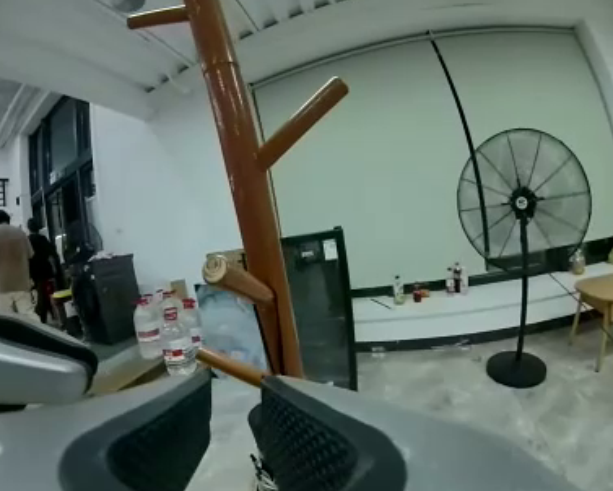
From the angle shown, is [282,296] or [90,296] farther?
[90,296]

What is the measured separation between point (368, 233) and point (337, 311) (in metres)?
0.953

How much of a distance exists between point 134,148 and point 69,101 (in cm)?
306.0

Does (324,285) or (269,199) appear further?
(324,285)

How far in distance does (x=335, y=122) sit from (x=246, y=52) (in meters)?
0.994

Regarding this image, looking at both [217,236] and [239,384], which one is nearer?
[239,384]

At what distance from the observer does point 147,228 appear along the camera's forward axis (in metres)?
2.305

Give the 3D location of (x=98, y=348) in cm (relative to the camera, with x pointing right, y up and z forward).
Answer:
(-184.7, -96.4, 160.2)

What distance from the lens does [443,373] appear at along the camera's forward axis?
5.001 ft

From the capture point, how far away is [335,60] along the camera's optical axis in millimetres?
2019

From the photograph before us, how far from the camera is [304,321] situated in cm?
138.1

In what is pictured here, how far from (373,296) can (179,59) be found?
278.6cm

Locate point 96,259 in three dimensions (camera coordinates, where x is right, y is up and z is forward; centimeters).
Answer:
(-182.3, -10.5, 165.3)

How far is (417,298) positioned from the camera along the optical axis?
192.8 cm

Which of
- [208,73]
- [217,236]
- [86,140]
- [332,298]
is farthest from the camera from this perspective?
[86,140]

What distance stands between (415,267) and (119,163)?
333.1cm

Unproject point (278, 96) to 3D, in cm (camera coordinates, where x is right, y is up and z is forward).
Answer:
(-19.4, 139.1, 213.9)

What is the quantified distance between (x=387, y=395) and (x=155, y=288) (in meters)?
2.419

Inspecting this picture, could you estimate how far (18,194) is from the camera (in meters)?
3.139

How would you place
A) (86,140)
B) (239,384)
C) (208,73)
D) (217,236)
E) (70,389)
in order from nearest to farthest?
(70,389) → (208,73) → (239,384) → (217,236) → (86,140)

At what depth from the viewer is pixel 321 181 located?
214.8cm

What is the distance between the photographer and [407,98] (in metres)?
1.946

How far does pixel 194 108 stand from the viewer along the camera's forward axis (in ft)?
6.847
